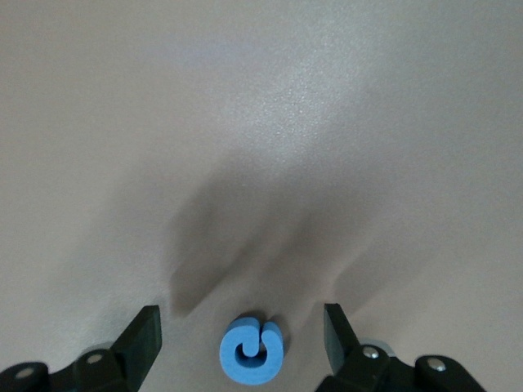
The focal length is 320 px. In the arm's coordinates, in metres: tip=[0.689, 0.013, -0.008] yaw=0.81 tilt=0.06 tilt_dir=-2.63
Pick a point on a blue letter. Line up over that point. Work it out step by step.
Blue letter: at (251, 351)
Where the gripper would land: (242, 312)
Error right in the image ≈ 0.006 m
Error up in the image ≈ -0.015 m
Image right, in the arm's axes = (cos(yaw), sin(yaw)) = (cos(0.81), sin(0.81)) = (0.689, 0.724)
Image up, in the arm's axes = (-sin(yaw), cos(yaw)) = (-0.724, 0.689)
Move = error right · image right + error up · image up = 0.006 · (0.689, 0.724) + (-0.015) · (-0.724, 0.689) = (0.015, -0.006) m
Goal = tip + move = (0.689, 0.013) + (0.015, -0.006) = (0.704, 0.007) m
Distance to move = √(0.015² + (-0.006)²) = 0.016 m
Already lined up (within 0.02 m)? 0.016 < 0.02, so yes
